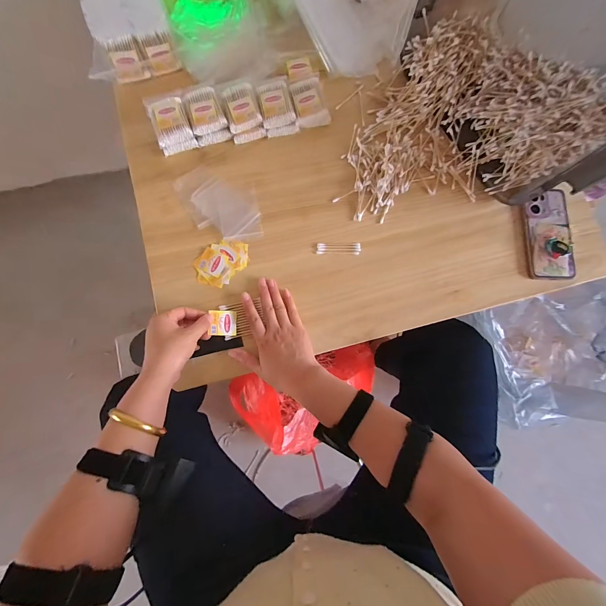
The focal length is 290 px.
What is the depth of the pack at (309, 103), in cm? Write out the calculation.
Edge pixels: (304, 80), (315, 127)
Physical span across the view ≈ 8.5 cm
Span in the image = √((315 - 304)² + (127 - 80)²) = 48 px
Depth = focal length × physical span / span in the image = 290 × 8.5 / 48 = 51.4 cm
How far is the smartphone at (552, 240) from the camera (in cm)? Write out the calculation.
Edge pixels: (545, 191), (556, 279)
Physical span across the view ≈ 15.3 cm
Span in the image = √((556 - 545)² + (279 - 191)²) = 89 px
Depth = focal length × physical span / span in the image = 290 × 15.3 / 89 = 49.9 cm
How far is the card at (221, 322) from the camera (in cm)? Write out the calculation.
Edge pixels: (210, 326), (237, 326)
Physical span across the view ≈ 4.2 cm
Span in the image = 237 - 210 = 27 px
Depth = focal length × physical span / span in the image = 290 × 4.2 / 27 = 45.1 cm
